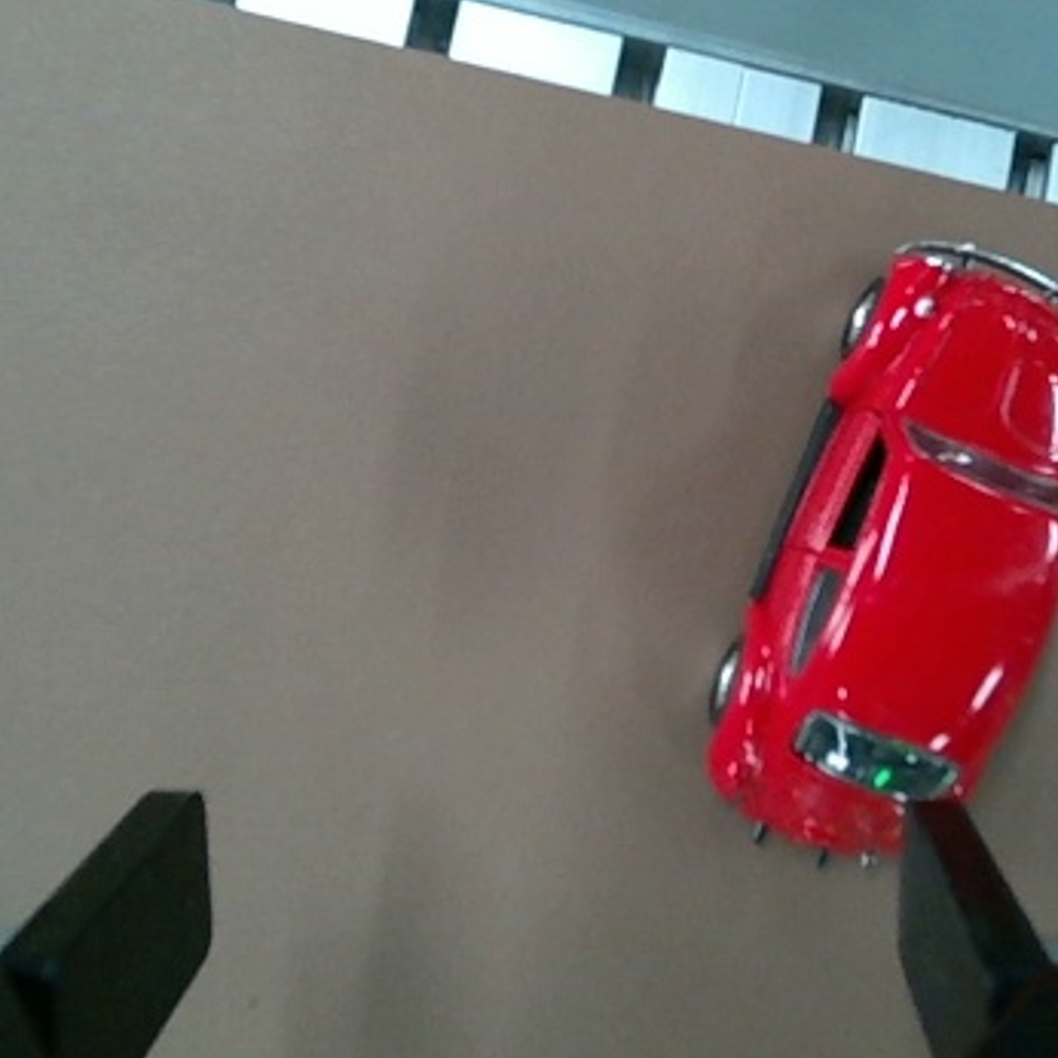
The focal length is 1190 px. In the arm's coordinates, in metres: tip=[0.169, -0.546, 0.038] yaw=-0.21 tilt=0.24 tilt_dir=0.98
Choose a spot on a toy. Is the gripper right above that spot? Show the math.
Toy: pixel (869, 683)
Spot straight below the gripper: (556, 762)
Offset right in the picture ≈ 0.047 m
Offset up in the picture ≈ 0.017 m
Picture right, in the arm's axes = (cos(yaw), sin(yaw)) = (cos(-0.21), sin(-0.21)) = (0.978, -0.208)
Picture up, in the arm's axes = (-sin(yaw), cos(yaw)) = (0.208, 0.978)
Move = offset right × picture right + offset up × picture up = 0.047 × (0.978, -0.208) + 0.017 × (0.208, 0.978) = (0.050, 0.007) m
Goal = tip + move = (0.169, -0.546) + (0.050, 0.007) = (0.219, -0.539) m
Length of the move = √(0.050² + 0.007²) = 0.050 m
Lined up (within 0.02 m)? 0.050 ≥ 0.02, so no
